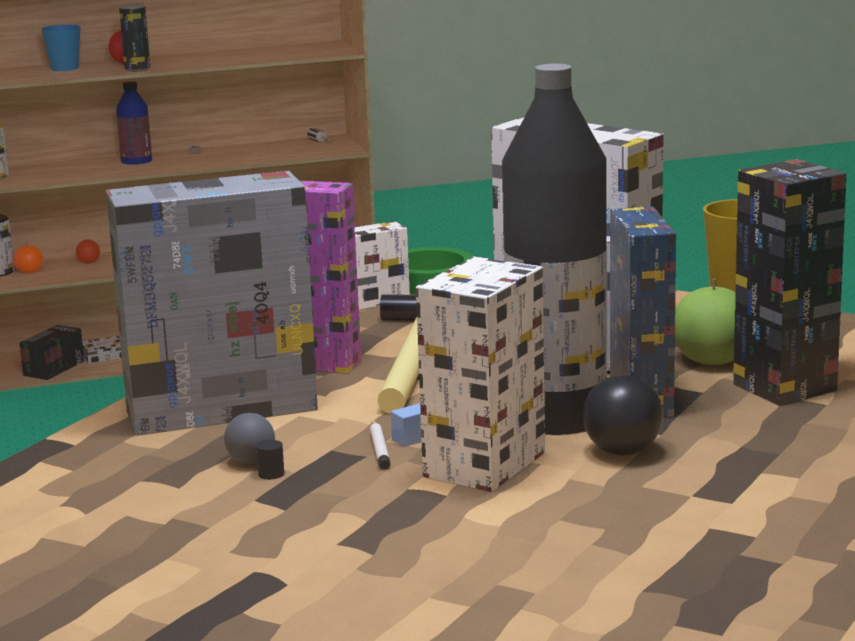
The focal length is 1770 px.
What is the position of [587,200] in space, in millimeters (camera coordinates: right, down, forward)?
(132, -99, 1467)

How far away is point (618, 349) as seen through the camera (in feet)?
5.198

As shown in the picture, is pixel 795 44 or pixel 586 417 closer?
pixel 586 417

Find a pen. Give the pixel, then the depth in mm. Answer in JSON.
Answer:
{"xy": [379, 446], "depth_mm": 1491}

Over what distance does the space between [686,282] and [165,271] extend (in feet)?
9.449

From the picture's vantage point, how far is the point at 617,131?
1.696 meters

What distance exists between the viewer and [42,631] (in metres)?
1.224

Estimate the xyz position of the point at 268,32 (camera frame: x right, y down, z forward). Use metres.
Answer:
(-0.346, -0.627, 3.861)

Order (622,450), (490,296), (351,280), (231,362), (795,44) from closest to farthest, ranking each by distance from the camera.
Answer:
(490,296) < (622,450) < (231,362) < (351,280) < (795,44)

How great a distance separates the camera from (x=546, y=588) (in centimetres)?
126.0

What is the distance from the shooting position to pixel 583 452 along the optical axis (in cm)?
148.8

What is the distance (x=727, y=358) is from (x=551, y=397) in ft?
0.729

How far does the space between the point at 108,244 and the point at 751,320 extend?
2.528 meters

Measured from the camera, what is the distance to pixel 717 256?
177.3 centimetres

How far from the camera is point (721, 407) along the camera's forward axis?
1.574 m

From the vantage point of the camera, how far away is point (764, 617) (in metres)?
1.209

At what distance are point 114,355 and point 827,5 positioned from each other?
267.6 centimetres

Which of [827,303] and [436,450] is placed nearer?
[436,450]
